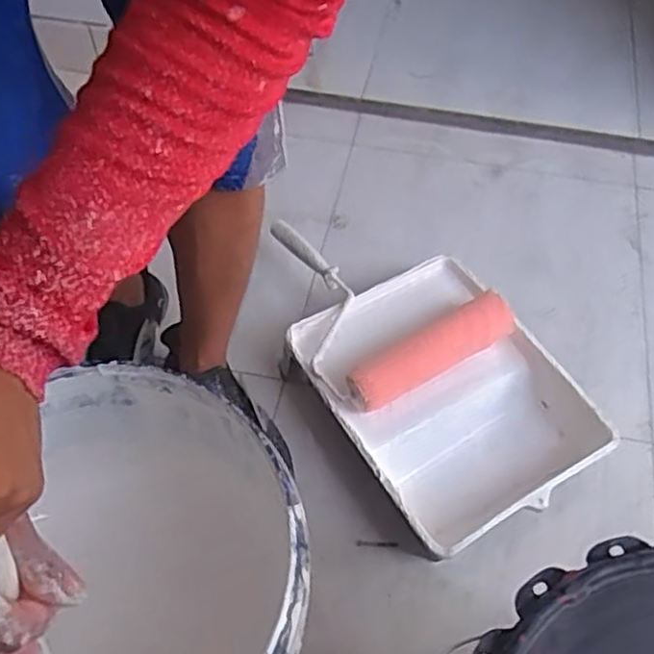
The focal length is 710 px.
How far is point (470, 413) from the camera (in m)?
0.870
